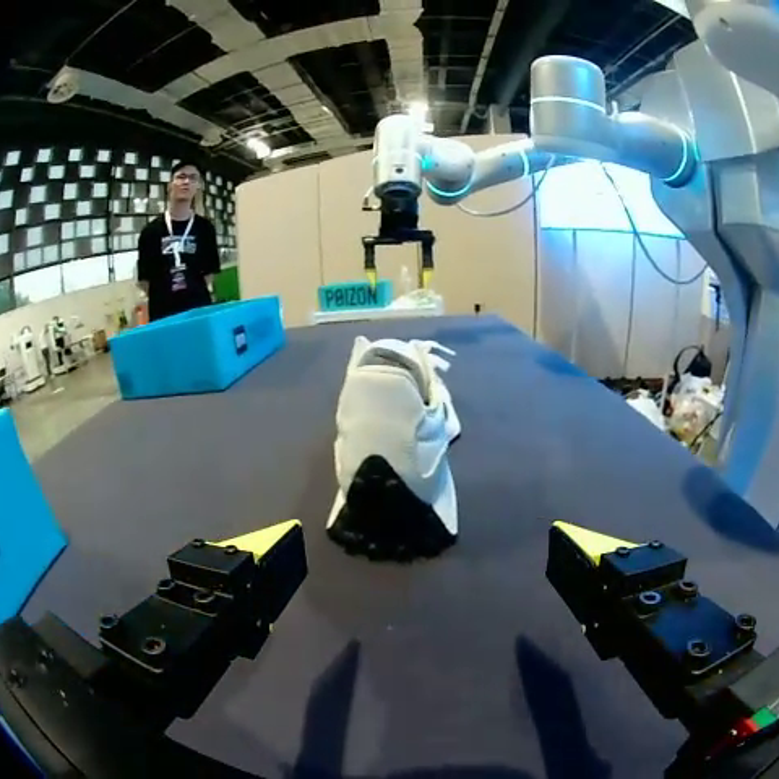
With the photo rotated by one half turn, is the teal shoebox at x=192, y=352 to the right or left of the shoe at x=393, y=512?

Right

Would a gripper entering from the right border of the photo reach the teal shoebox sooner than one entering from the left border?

No

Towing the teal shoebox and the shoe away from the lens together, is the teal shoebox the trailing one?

No

